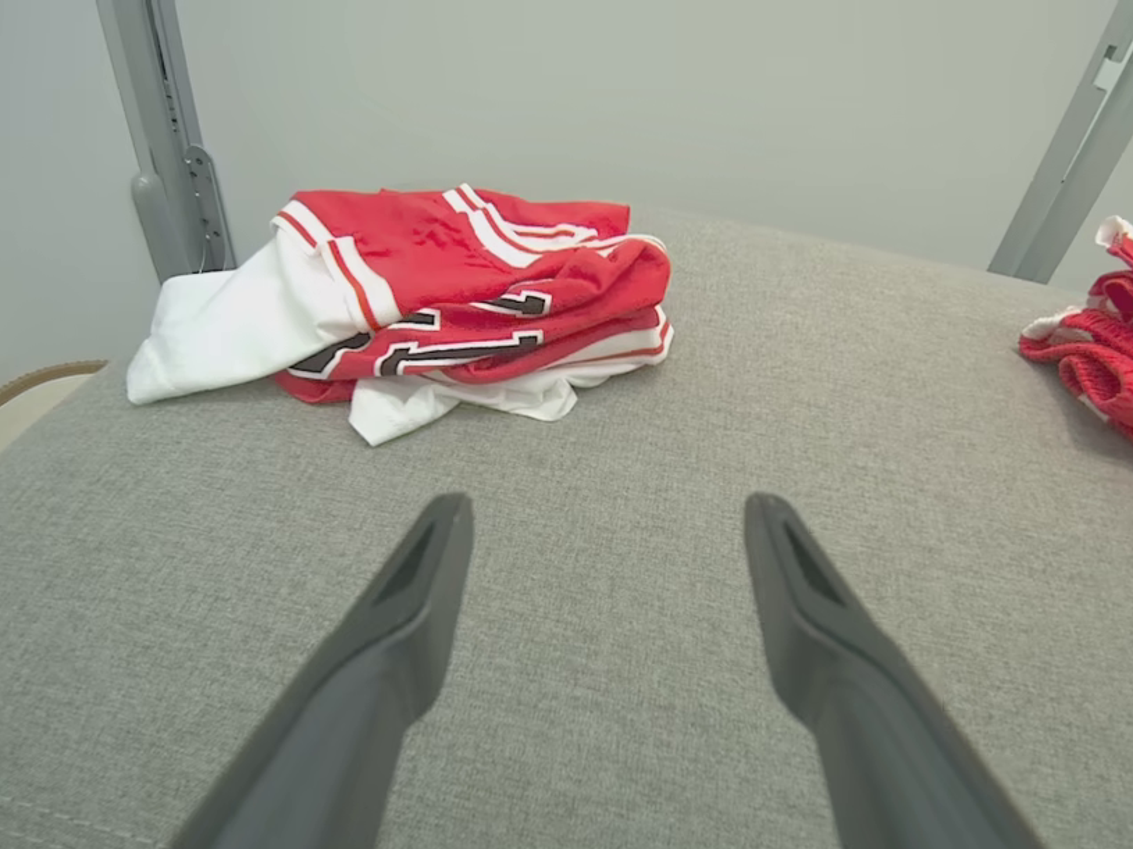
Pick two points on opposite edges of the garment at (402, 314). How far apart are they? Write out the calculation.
Physical size ≈ 21.8 cm
Edges: (152, 325), (658, 303)
Size in pixels = √((658 - 152)² + (325 - 303)²) = 506 px
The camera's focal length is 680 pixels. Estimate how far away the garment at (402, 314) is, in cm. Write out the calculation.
Distance from the camera = focal length · physical size / size in pixels = 680 · 21.8 / 506 = 29.3 cm
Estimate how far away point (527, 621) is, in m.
0.218
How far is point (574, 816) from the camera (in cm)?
18.7
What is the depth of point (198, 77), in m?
0.783
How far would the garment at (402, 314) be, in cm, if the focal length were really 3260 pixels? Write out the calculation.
Distance from the camera = focal length · physical size / size in pixels = 3260 · 21.8 / 506 = 140.5 cm
